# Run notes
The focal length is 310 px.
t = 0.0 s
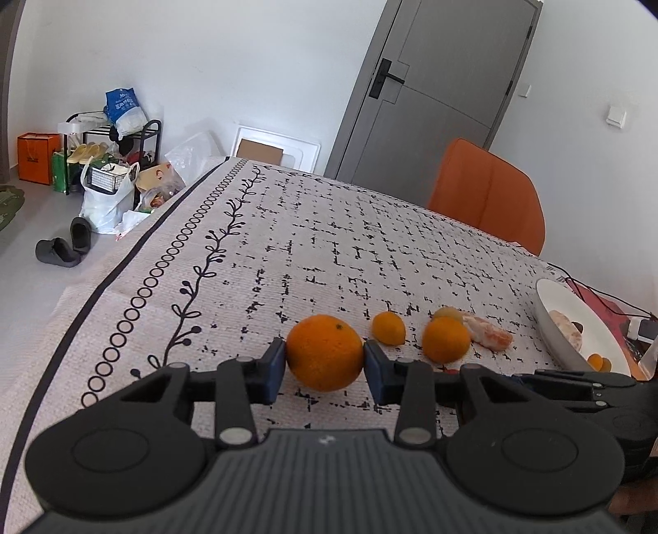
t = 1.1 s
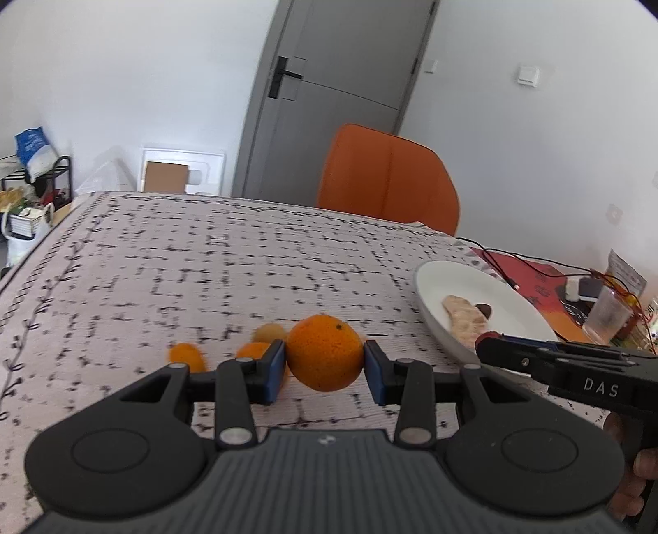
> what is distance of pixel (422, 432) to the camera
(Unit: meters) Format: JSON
{"value_m": 0.060}
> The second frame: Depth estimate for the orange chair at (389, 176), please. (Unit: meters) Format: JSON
{"value_m": 0.826}
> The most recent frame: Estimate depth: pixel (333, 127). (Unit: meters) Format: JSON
{"value_m": 1.547}
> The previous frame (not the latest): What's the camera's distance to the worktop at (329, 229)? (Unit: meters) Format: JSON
{"value_m": 0.333}
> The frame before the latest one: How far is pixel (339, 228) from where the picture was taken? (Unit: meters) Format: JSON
{"value_m": 0.344}
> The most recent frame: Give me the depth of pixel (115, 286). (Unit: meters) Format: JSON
{"value_m": 0.223}
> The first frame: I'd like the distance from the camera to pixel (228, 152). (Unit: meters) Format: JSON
{"value_m": 1.543}
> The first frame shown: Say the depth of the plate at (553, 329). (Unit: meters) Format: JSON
{"value_m": 0.262}
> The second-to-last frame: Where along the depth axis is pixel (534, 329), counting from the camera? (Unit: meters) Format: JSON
{"value_m": 0.310}
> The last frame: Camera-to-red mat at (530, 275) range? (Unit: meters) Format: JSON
{"value_m": 0.601}
